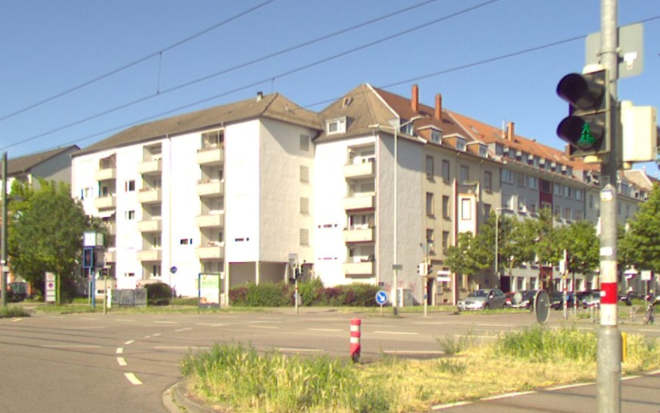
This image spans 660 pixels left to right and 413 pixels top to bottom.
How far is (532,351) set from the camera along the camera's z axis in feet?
46.6

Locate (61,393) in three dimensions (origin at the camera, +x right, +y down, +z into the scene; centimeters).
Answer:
(-361, 244, 978)

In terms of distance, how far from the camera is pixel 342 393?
8.24 meters

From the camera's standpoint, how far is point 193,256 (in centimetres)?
6432

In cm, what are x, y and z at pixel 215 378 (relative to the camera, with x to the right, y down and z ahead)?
(-140, 204, 898)

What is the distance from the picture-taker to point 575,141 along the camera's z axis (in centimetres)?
507

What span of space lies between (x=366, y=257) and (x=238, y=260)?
10709 mm

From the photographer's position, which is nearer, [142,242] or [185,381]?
[185,381]

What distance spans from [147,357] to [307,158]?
50.1 metres

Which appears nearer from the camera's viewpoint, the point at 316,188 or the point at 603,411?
the point at 603,411

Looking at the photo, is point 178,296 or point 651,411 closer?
point 651,411

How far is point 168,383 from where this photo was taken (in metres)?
11.0

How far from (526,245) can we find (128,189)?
37103 mm

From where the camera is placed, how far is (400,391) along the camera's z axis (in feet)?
29.6

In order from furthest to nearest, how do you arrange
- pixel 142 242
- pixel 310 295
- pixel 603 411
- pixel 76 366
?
pixel 142 242
pixel 310 295
pixel 76 366
pixel 603 411

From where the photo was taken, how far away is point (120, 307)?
52.1 metres

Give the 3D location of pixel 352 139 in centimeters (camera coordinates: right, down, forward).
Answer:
(180, -534, 6278)

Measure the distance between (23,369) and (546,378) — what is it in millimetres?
8902

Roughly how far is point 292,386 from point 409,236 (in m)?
56.8

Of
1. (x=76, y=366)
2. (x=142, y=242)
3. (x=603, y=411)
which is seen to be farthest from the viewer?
(x=142, y=242)

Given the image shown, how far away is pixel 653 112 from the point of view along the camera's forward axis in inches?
209

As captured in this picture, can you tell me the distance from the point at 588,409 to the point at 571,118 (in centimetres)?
443

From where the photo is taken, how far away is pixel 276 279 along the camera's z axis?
66266mm
